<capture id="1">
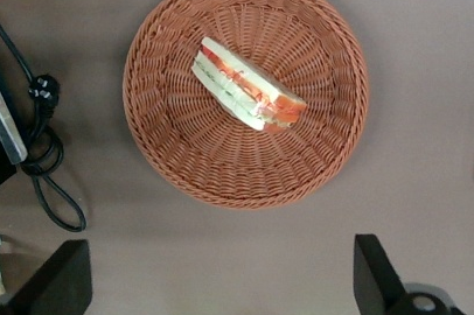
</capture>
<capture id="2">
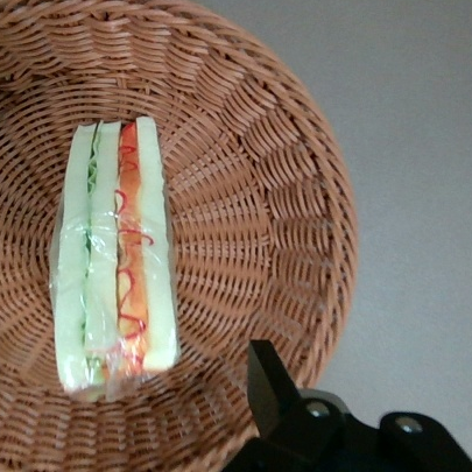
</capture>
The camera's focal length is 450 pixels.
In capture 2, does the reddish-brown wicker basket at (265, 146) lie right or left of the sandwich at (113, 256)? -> right
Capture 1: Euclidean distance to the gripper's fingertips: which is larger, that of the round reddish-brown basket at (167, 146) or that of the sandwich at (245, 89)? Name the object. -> round reddish-brown basket
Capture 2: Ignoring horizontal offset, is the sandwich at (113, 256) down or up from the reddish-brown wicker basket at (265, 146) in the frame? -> down
